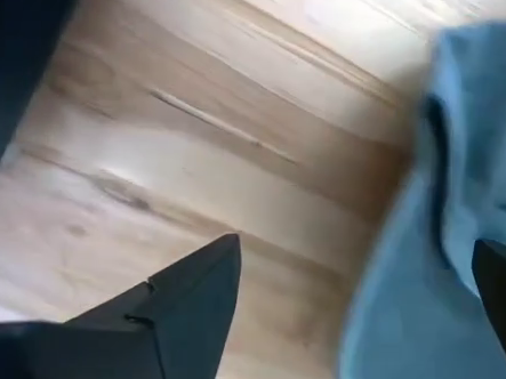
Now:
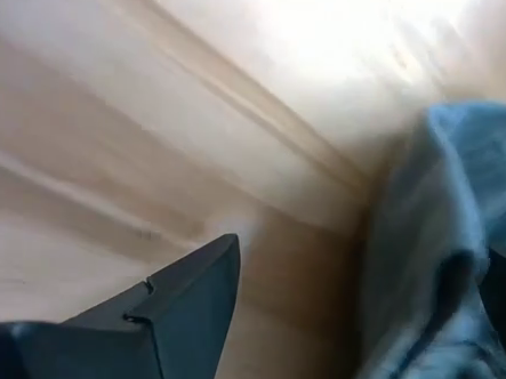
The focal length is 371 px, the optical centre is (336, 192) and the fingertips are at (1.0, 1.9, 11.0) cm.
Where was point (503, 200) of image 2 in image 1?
out of view
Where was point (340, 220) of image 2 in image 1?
[390, 134]
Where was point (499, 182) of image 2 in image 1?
out of view
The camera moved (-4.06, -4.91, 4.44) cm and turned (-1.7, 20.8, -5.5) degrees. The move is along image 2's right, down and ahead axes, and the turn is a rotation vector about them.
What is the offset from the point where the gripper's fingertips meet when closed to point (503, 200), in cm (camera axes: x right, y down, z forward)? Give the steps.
Same point in image 1: out of view, so can't triangulate
Depth by eye ≈ 16.8 cm
Right of the camera = (x - centre x) · depth / focal length = (503 - 336) · 16.8 / 371 = 7.6 cm
Down from the camera = (y - centre y) · depth / focal length = (200 - 192) · 16.8 / 371 = 0.4 cm
From the fingertips = (right, down, depth) - fingertips = (7.6, 0.4, 16.8) - (1.0, 1.9, 11.0) = (6.6, -1.5, 5.8) cm
If I closed now, would that point be between the fingertips? no
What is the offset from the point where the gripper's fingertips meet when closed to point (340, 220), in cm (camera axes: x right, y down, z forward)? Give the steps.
Same point in image 1: (390, 134)
Lens distortion: small
Without the rotation = (390, 134) rotated by (1.7, -20.8, 5.5) degrees = (260, 121)
Shift in y = 121 - 220 = -99 px
Pixels from centre = 121 - 192 = -71 px
Depth = (focal length · move down - pixels from centre · move ahead) / shift = (371 · (-4.91) - (-71) · 4.44) / (-99) = (-1821.61 - (-315.24)) / (-99) = -1506.37 / (-99) = 15.2 cm
Right of the camera = (x - centre x) · depth / focal length = (340 - 336) · 15.2 / 371 = 0.2 cm
Down from the camera = (y - centre y) · depth / focal length = (220 - 192) · 15.2 / 371 = 1.1 cm
From the fingertips = (right, down, depth) - fingertips = (0.2, 1.1, 15.2) - (1.0, 1.9, 11.0) = (-0.8, -0.8, 4.2) cm
If I closed now, would that point be between the fingertips? no
